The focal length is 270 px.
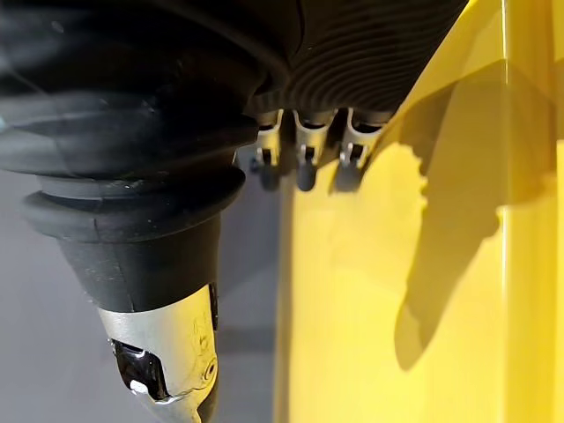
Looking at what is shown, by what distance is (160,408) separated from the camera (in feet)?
0.265

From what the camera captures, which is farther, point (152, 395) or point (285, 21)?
point (152, 395)

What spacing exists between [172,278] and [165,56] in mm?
44

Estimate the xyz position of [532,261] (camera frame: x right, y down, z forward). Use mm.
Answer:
(80, 13, 82)

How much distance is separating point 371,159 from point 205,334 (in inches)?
4.67

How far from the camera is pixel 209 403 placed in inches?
3.46

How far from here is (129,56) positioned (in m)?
0.037

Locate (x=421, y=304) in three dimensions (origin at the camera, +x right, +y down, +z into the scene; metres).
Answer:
(0.064, 0.036, 0.116)

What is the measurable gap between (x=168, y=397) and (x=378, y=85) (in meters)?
0.110

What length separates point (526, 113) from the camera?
0.285ft

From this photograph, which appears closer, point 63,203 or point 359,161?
point 63,203

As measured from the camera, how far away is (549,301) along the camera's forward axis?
7.9 centimetres

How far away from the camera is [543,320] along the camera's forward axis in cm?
7.9

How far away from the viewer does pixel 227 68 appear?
0.048m

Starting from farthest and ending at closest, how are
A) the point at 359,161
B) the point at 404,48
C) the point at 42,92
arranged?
the point at 359,161
the point at 404,48
the point at 42,92

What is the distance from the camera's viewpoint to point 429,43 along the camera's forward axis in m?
0.063

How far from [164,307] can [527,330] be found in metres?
0.108

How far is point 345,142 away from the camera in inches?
4.99

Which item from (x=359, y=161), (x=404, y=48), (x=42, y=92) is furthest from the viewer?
(x=359, y=161)

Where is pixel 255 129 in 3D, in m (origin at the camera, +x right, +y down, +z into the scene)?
(-0.005, -0.022, 0.064)

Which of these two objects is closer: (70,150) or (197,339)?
(70,150)

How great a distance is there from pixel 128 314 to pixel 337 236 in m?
0.132

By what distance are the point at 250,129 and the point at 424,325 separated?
11.0 cm
